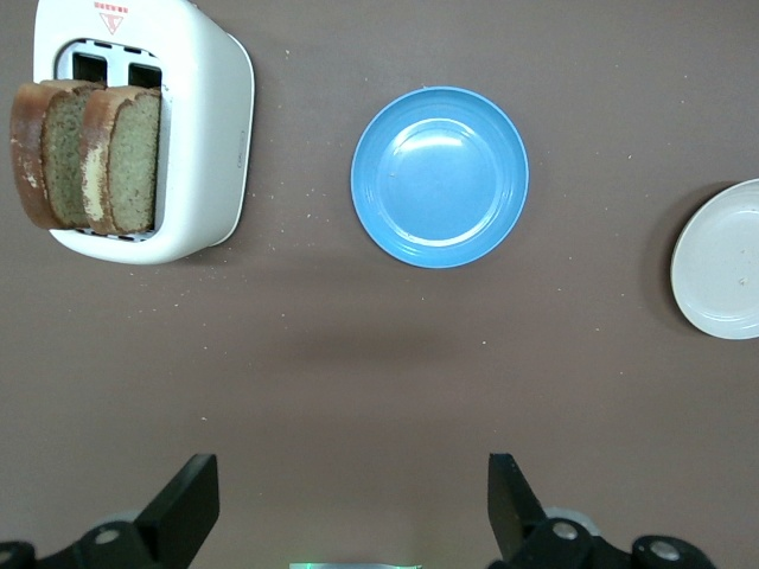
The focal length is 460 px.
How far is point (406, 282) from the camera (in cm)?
56.6
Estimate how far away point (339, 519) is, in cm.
65.2
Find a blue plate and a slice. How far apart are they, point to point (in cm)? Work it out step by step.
Blue plate: at (439, 174), depth ~ 52.7 cm
Slice: at (122, 115), depth ~ 30.7 cm
Difference across the image ~ 24.0 cm
Depth difference = 52.7 - 30.7 = 22.0 cm
Distance = sqrt(difference across the image**2 + depth difference**2) = sqrt(24.0**2 + 22.0**2) = 32.6 cm
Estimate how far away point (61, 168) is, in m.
0.319
